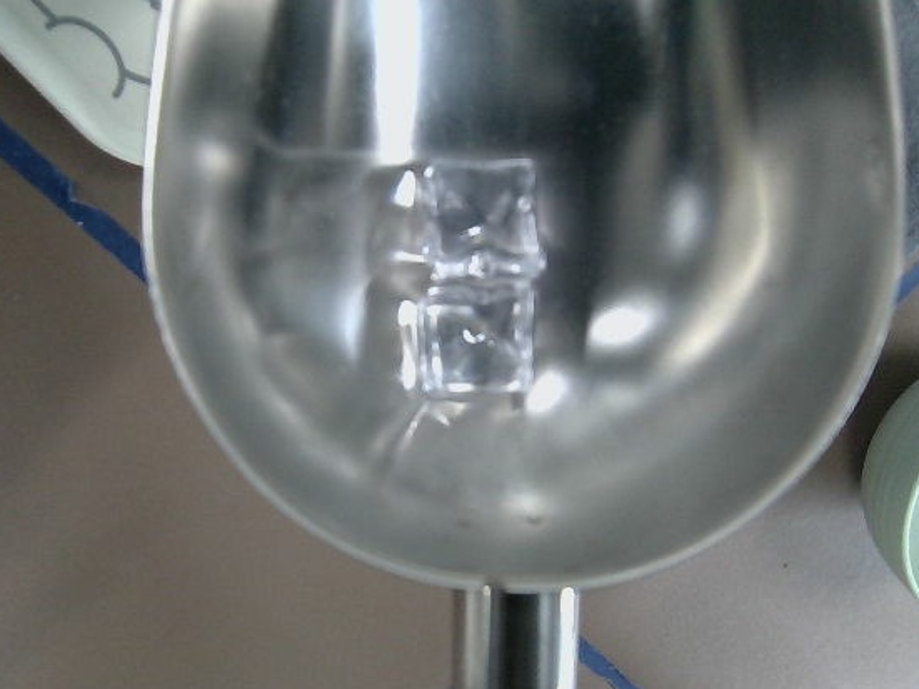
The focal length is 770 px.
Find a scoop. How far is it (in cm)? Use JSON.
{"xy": [524, 281], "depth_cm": 12.5}
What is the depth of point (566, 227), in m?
0.127
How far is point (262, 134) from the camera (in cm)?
12.4
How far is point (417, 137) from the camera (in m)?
0.131
